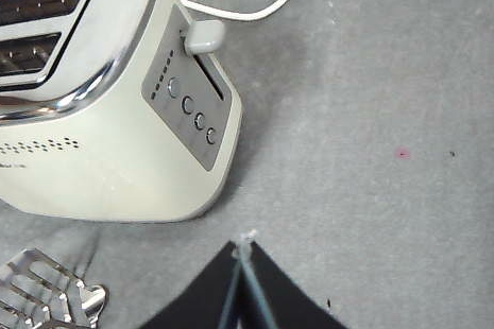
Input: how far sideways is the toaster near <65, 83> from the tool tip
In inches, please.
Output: 4.4 in to the left, roughly.
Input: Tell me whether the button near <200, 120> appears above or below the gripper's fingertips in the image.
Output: In the image, the button near <200, 120> is above the gripper's fingertips.
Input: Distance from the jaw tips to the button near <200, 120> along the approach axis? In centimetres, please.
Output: Something like 25.2 cm.
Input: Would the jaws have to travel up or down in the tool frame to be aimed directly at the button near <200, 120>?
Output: Go down.
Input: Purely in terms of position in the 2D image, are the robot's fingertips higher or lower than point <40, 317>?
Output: The robot's fingertips are higher in the 2D image.
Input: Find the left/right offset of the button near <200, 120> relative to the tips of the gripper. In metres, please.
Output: Best guess: 0.037 m to the left.
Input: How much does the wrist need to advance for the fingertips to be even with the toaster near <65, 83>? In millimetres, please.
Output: The toaster near <65, 83>: 185 mm.
